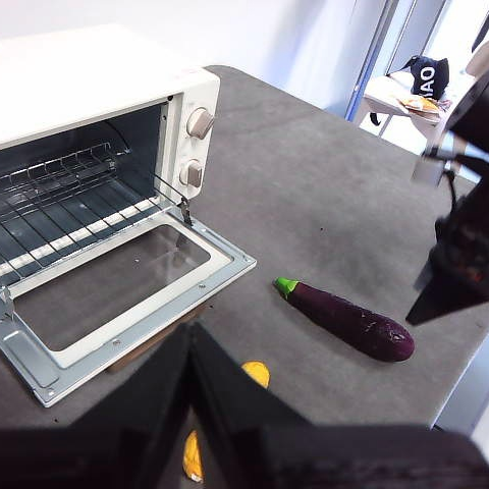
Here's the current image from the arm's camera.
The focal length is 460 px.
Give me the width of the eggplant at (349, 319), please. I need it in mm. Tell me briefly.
Approximately 43 millimeters.
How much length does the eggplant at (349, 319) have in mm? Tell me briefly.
I'd say 174 millimeters.
